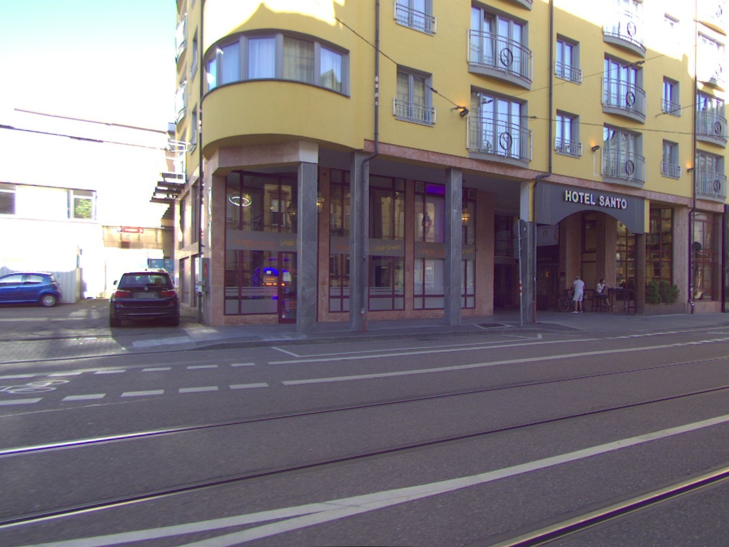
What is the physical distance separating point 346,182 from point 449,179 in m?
3.60

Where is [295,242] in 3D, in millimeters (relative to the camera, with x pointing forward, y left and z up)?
(12203, 1874, 806)

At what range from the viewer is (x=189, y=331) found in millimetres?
12066

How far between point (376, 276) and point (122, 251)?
719 inches

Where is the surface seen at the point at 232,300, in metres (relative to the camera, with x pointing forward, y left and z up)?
(13.89, 4.07, -0.79)

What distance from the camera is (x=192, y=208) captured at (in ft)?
57.1

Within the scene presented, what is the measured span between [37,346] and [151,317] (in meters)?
3.10

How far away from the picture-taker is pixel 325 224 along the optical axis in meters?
15.4

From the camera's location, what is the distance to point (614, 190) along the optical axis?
1872 cm

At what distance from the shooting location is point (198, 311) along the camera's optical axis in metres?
14.7

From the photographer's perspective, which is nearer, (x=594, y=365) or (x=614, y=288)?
(x=594, y=365)

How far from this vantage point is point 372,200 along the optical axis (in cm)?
1951

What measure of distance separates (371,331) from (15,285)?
16105 millimetres

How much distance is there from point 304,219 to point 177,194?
1127 cm

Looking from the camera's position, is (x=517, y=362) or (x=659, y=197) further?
(x=659, y=197)

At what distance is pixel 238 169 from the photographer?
1400 centimetres

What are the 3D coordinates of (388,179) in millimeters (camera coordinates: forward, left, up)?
(17612, -963, 3549)

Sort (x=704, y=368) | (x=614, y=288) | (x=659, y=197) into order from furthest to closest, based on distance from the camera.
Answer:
(x=614, y=288)
(x=659, y=197)
(x=704, y=368)

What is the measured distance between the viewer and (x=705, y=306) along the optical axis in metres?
22.2

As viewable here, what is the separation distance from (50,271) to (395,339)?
18131 mm

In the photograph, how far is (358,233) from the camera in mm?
12922

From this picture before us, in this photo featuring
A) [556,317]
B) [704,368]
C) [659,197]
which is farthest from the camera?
[659,197]

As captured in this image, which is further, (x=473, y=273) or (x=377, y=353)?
(x=473, y=273)
